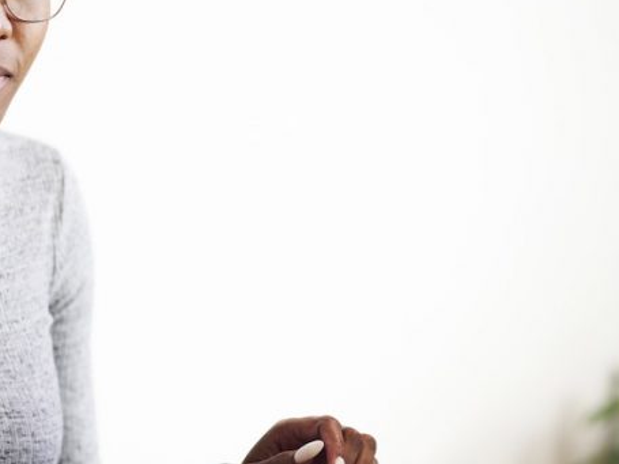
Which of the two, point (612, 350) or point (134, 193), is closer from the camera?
point (134, 193)

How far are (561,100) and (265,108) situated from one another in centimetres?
89

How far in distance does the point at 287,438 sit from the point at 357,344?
5.84 ft

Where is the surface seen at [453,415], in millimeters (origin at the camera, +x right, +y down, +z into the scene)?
(317, 404, 3368)

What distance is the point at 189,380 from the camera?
2.90 metres

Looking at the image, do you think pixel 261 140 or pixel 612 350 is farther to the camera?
pixel 612 350

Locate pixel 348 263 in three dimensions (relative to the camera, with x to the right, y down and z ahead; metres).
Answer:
(0.08, 0.06, 3.17)

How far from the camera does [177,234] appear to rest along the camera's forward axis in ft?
9.51

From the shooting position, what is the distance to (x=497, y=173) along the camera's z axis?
11.4 ft

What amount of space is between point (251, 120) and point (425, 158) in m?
0.48

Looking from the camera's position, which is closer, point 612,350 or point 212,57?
point 212,57

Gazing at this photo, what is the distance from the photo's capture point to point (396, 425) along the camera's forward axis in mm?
3235

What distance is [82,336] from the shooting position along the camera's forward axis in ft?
5.72

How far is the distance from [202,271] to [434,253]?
0.63 m

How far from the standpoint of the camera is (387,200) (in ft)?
10.7

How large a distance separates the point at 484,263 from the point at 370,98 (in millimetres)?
492

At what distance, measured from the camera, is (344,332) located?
3.15 metres

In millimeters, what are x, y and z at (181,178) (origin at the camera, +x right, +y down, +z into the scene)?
(-242, -100, 2901)

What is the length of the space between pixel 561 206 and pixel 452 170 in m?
0.37

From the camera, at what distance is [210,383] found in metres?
2.93

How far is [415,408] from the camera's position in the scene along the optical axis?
129 inches
